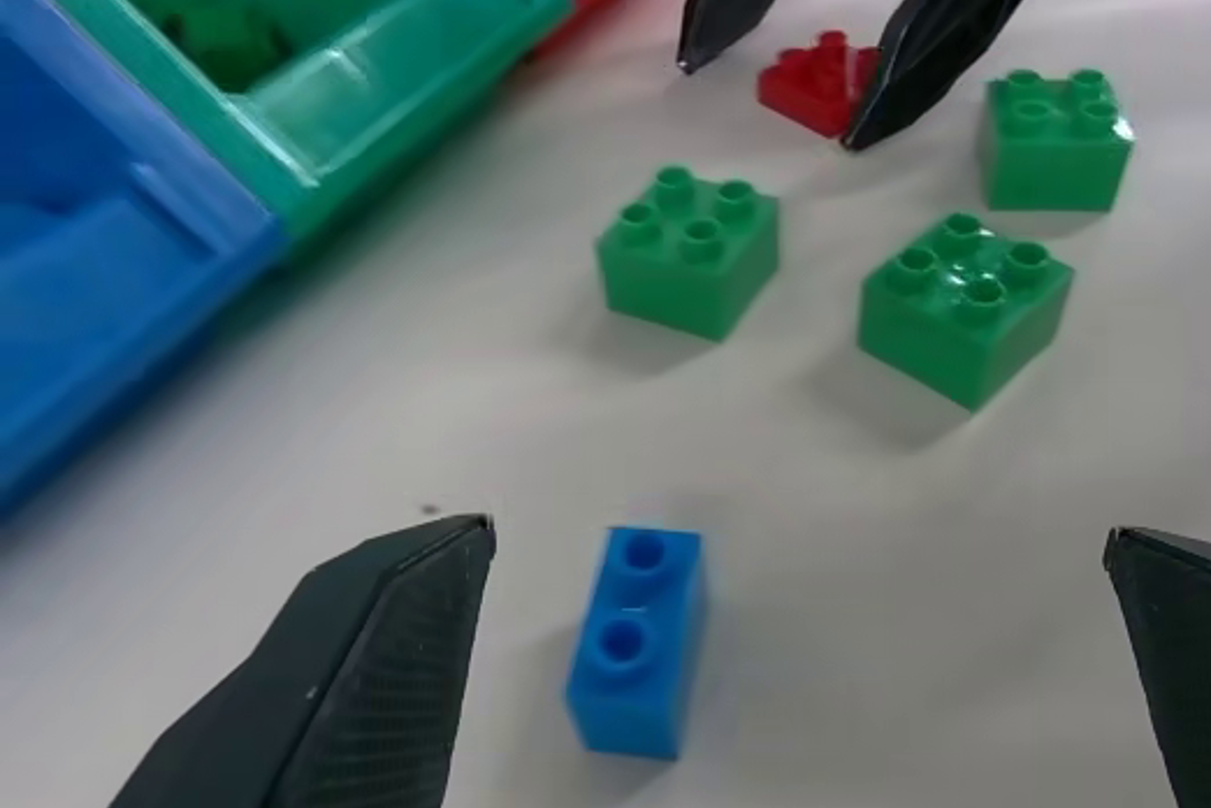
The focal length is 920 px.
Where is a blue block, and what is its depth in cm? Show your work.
Location: (634, 669)
Opposite edges: (618, 752), (655, 530)
Size in pixels = sqrt((655 - 618)**2 + (752 - 530)**2) = 225 px
Real size ~ 3.5 cm
Depth = focal length * real size / size in pixels = 920 * 3.5 / 225 = 14.3 cm
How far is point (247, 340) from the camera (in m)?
0.211
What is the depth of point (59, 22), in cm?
17.1
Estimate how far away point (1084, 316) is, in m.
0.203
